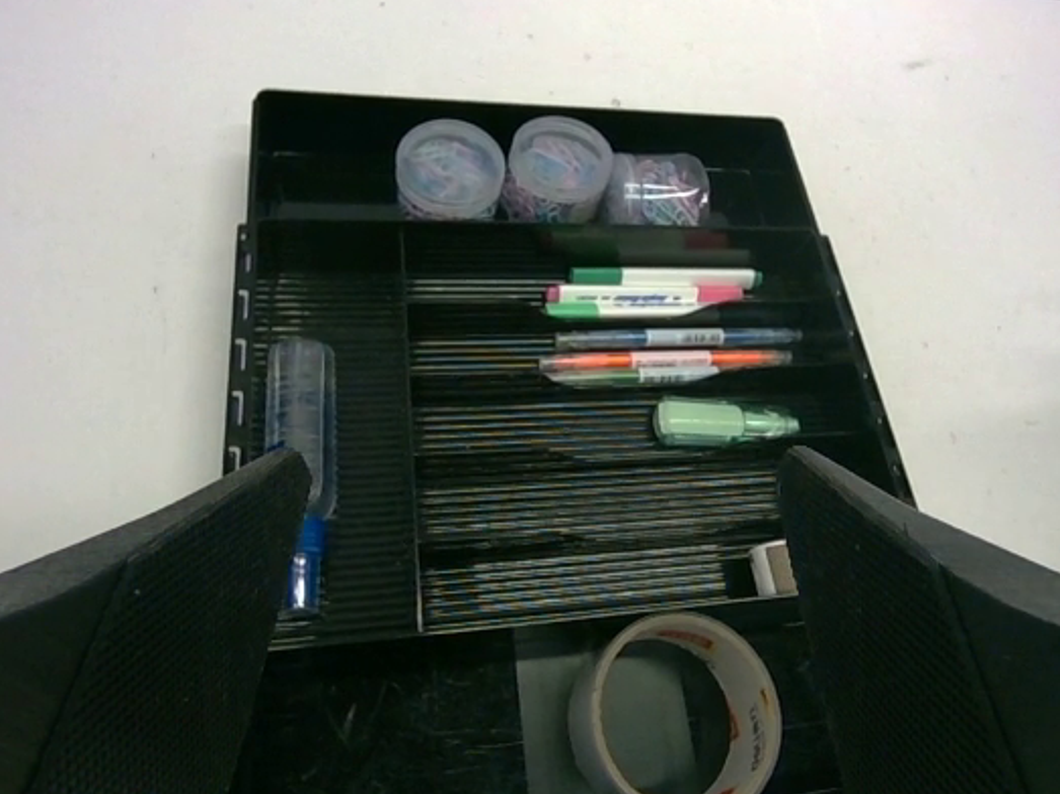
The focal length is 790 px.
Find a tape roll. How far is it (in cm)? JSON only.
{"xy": [746, 681], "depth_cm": 35.8}
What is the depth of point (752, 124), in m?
0.507
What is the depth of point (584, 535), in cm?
40.2
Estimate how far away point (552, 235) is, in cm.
44.9
